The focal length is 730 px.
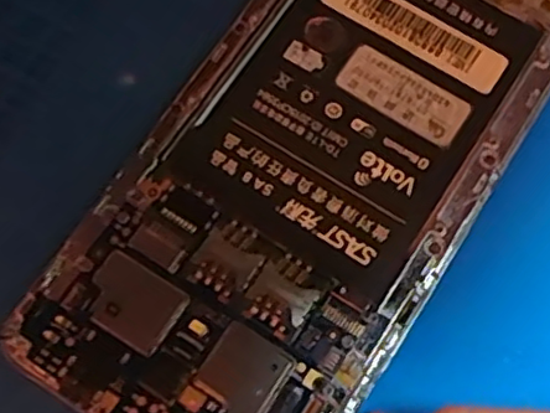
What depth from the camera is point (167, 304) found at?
153mm

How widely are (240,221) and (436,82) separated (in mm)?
53

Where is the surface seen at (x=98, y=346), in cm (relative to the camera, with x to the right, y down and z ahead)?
(-3.4, 2.8, 15.4)

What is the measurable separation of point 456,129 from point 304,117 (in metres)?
0.034

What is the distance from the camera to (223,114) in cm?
16.6

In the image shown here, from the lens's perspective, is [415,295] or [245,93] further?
[245,93]

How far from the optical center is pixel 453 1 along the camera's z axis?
0.541ft

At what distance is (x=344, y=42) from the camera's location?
166 millimetres

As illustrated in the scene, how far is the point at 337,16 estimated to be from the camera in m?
0.168

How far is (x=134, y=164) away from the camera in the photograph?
164 mm

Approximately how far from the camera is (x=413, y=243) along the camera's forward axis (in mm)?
150

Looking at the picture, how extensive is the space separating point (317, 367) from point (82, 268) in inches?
2.09

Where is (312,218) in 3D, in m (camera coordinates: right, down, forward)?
(0.008, 0.003, 0.156)

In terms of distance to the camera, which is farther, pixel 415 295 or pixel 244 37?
pixel 244 37

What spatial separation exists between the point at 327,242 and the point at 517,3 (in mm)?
71

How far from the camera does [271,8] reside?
170 mm

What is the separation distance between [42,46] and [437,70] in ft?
0.301

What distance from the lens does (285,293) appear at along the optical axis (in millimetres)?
149

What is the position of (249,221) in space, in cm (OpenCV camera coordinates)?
(-0.5, 0.3, 15.7)
